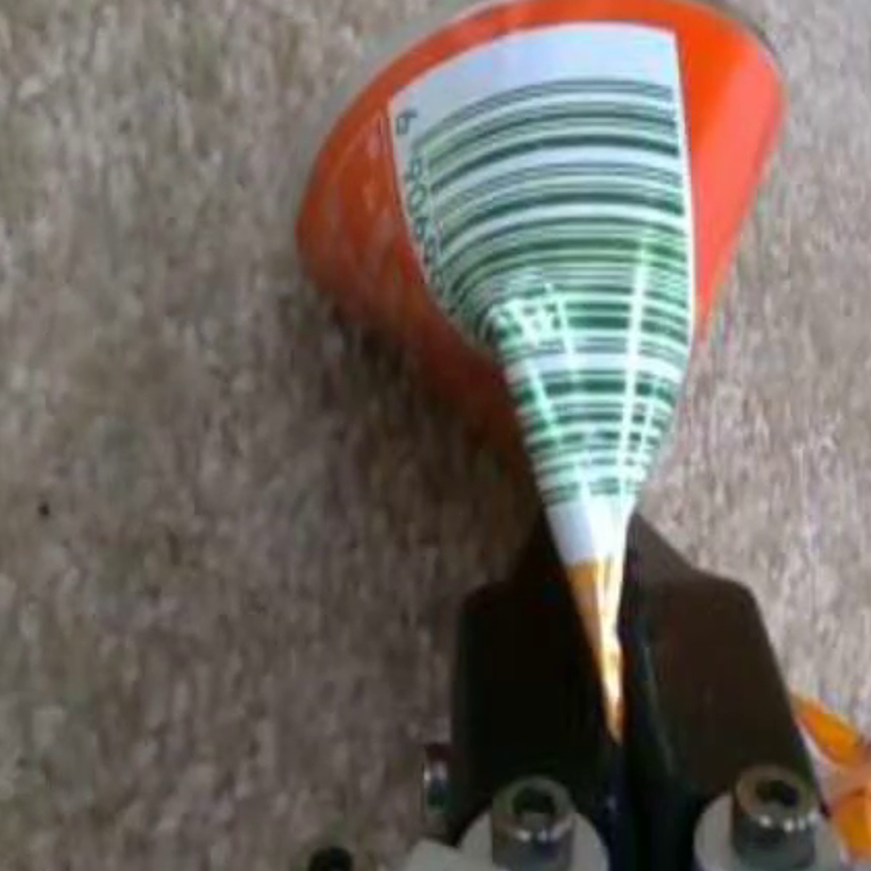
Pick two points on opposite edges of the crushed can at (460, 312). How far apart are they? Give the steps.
Real size ≈ 5.0 cm
Opposite edges: (309, 272), (685, 372)
Apparent size = sqrt((685 - 309)^2 + (372 - 272)^2) = 389 px
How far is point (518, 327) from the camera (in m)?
0.114
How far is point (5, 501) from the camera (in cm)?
10.2
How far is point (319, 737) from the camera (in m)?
0.123
